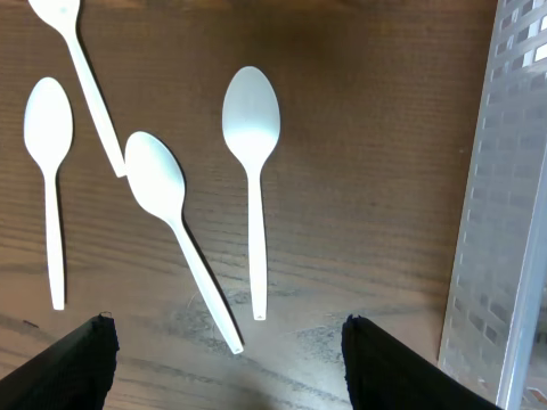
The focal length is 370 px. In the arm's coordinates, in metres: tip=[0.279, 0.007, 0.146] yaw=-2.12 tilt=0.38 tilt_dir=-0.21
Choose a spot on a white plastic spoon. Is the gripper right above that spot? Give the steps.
White plastic spoon: at (48, 114)
Where the gripper would land: (254, 234)
Offset right in the picture ≈ -0.147 m
Offset up in the picture ≈ 0.081 m
Picture right, in the arm's axes = (cos(yaw), sin(yaw)) = (cos(-2.12), sin(-2.12)) = (-0.522, -0.853)
Picture up, in the arm's axes = (-sin(yaw), cos(yaw)) = (0.853, -0.522)
Move = offset right × picture right + offset up × picture up = -0.147 × (-0.522, -0.853) + 0.081 × (0.853, -0.522) = (0.146, 0.083) m
Goal = tip + move = (0.279, 0.007) + (0.146, 0.083) = (0.425, 0.090) m
Distance to move = √(0.146² + 0.083²) = 0.168 m
Lined up (within 0.02 m)? 0.168 ≥ 0.02, so no
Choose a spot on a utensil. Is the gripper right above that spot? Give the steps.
Utensil: at (251, 113)
Where the gripper would land: (254, 234)
Offset right in the picture ≈ -0.003 m
Offset up in the picture ≈ 0.080 m
Picture right, in the arm's axes = (cos(yaw), sin(yaw)) = (cos(-2.12), sin(-2.12)) = (-0.522, -0.853)
Picture up, in the arm's axes = (-sin(yaw), cos(yaw)) = (0.853, -0.522)
Move = offset right × picture right + offset up × picture up = -0.003 × (-0.522, -0.853) + 0.080 × (0.853, -0.522) = (0.070, -0.039) m
Goal = tip + move = (0.279, 0.007) + (0.070, -0.039) = (0.349, -0.032) m
Distance to move = √(0.070² + (-0.039)²) = 0.080 m
Lined up (within 0.02 m)? 0.080 ≥ 0.02, so no
